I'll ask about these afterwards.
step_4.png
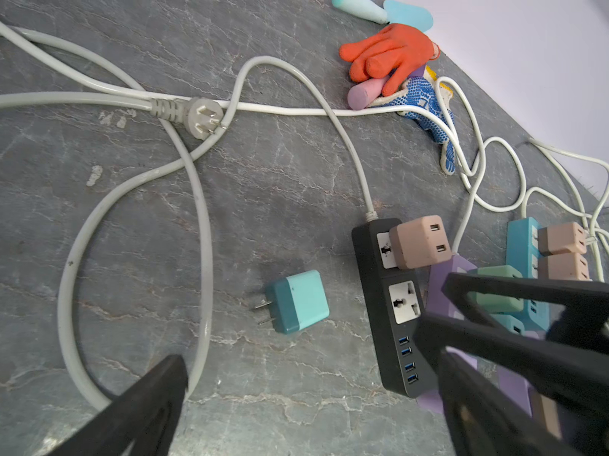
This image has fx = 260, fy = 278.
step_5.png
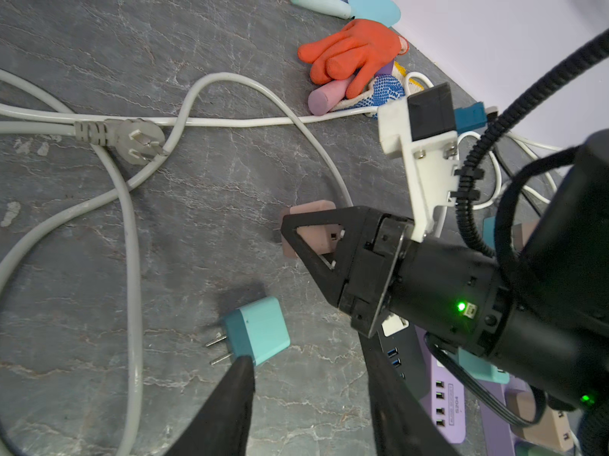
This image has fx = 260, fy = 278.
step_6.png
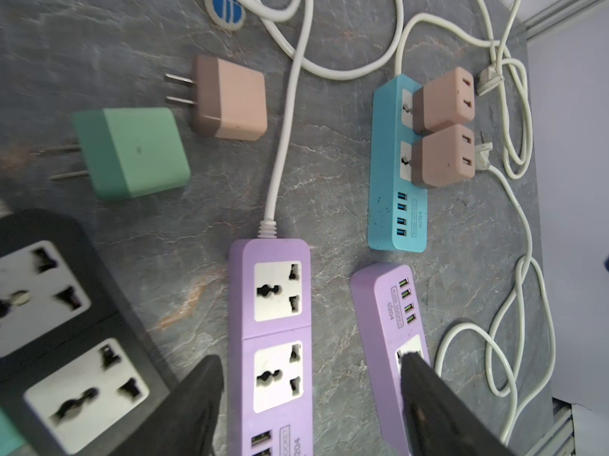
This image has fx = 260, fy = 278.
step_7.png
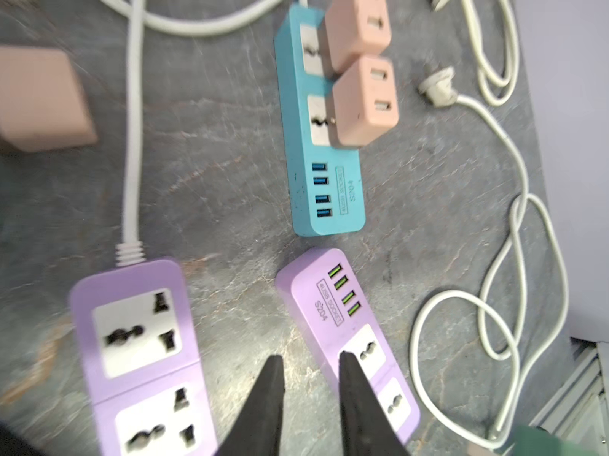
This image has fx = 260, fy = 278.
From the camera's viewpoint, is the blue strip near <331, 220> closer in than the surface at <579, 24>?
yes

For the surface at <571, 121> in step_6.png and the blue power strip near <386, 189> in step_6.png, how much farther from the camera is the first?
approx. 9.6 in

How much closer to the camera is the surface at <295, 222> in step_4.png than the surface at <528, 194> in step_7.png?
4.1 in

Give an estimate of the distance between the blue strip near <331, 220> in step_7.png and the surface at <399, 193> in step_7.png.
approx. 4.3 in

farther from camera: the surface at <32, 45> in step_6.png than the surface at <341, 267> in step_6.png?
no

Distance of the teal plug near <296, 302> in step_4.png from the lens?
approx. 8.4 in

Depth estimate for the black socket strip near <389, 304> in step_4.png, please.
approx. 9.8 in

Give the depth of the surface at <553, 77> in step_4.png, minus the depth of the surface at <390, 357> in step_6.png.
10.4 in

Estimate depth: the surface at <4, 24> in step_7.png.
approx. 5.5 in

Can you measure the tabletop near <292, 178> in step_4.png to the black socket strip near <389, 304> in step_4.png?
approx. 6.0 in

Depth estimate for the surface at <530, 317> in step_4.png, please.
approx. 13.4 in

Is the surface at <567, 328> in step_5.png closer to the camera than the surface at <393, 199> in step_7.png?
yes

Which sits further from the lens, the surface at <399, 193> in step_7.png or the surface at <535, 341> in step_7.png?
the surface at <535, 341> in step_7.png

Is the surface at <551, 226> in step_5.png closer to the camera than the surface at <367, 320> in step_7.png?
yes

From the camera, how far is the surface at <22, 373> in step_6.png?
approx. 4.3 in

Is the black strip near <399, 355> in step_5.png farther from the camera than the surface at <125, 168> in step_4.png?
yes

